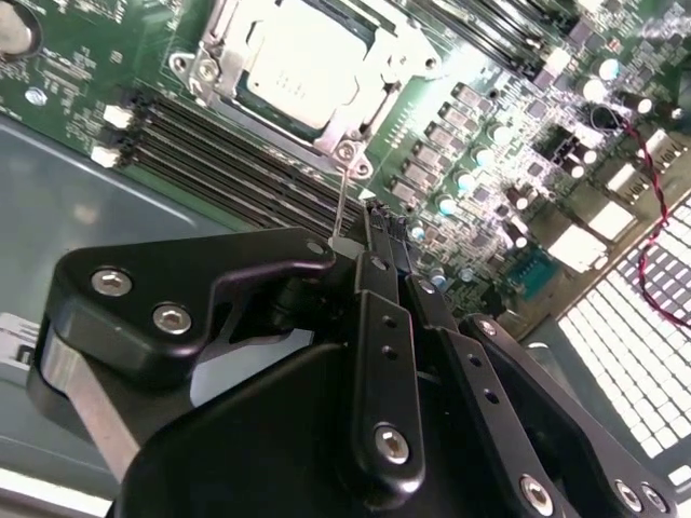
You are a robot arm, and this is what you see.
**Question:** closer one? the point at column 642, row 454 / the point at column 457, row 37
**Answer:** The point at column 642, row 454.

**Question:** closer one? the point at column 77, row 117 / the point at column 542, row 42
**Answer:** The point at column 542, row 42.

**Question:** closer one? the point at column 612, row 85 / the point at column 661, row 359
**Answer:** The point at column 661, row 359.

**Question:** Compute the depth of the cpu cover at column 367, row 120 in camera coordinates. Answer in inches.
**Answer:** 7.6 in.

**Question:** Need depth of the point at column 579, row 195 from the camera. Answer in inches.
**Answer:** 8.2 in.

**Question:** The point at column 579, row 195 is how far from the cpu cover at column 367, row 120? Answer in inches.
**Answer:** 4.3 in.

**Question:** How far is it from the point at column 77, row 117 over to the point at column 661, row 359? Answer in inches.
**Answer:** 10.5 in.

